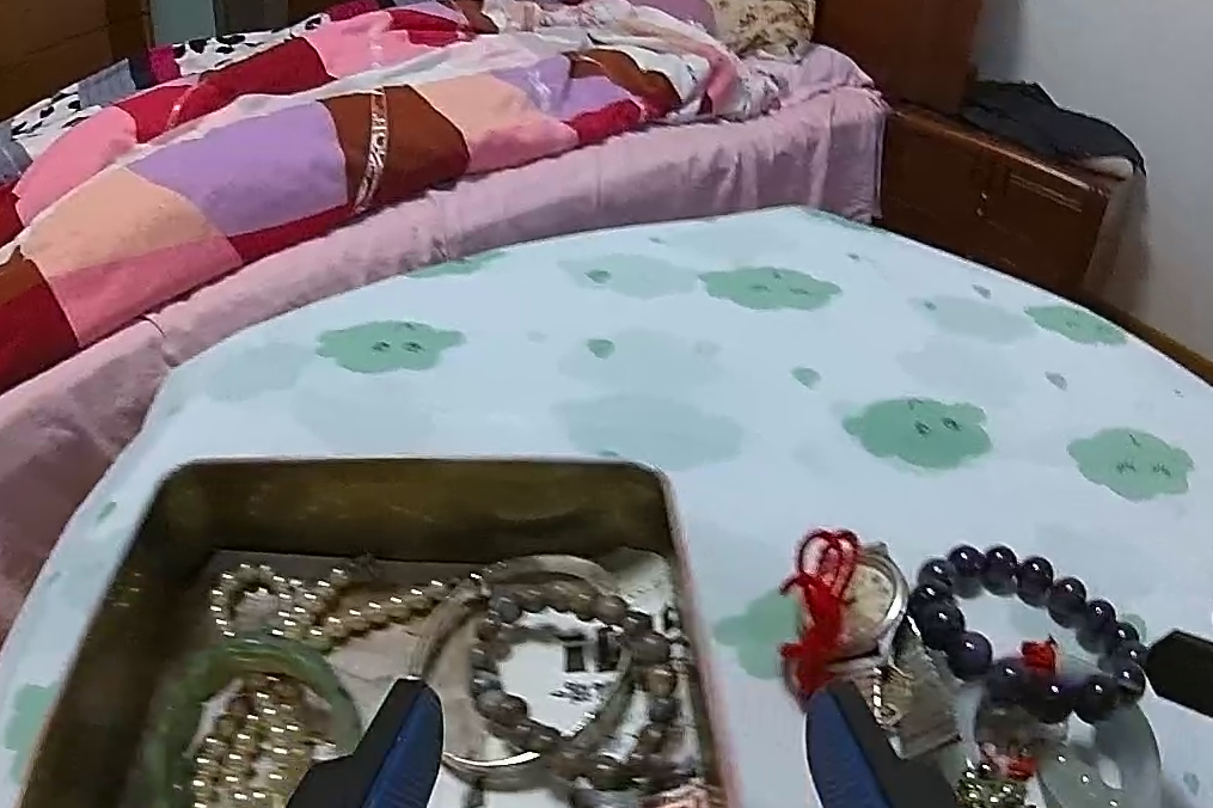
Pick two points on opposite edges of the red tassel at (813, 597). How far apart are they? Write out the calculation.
True size ≈ 4.3 cm
Opposite edges: (795, 684), (828, 531)
Apparent size = sqrt((828 - 795)^2 + (684 - 531)^2) = 157 px
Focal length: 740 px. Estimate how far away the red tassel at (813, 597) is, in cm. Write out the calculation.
Depth = focal length * true size / apparent size = 740 * 4.3 / 157 = 20.3 cm
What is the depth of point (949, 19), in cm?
128.3
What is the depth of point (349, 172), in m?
0.783
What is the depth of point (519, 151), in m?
0.946
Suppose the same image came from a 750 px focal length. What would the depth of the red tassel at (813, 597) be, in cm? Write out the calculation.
Depth = focal length * true size / apparent size = 750 * 4.3 / 157 = 20.5 cm
